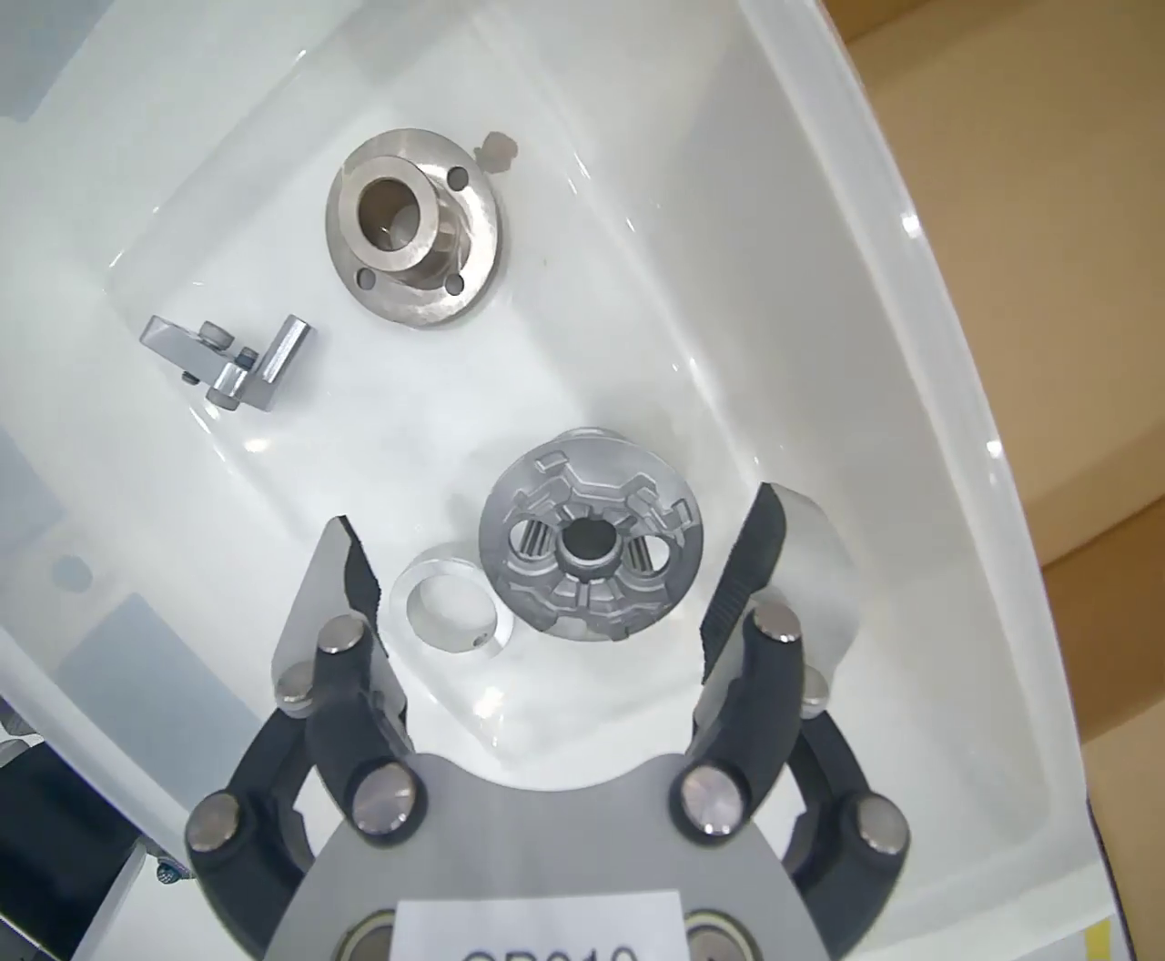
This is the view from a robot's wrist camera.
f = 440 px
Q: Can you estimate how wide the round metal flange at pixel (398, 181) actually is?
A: 6.0 cm
